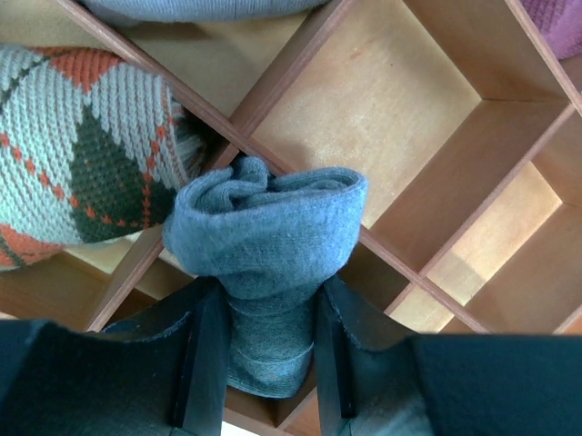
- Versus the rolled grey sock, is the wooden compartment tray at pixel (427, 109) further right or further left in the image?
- right
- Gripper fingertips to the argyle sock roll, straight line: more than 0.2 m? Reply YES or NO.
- NO
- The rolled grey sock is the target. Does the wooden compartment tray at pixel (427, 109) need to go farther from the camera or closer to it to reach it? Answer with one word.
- closer
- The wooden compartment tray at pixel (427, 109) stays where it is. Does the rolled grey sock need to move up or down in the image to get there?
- up
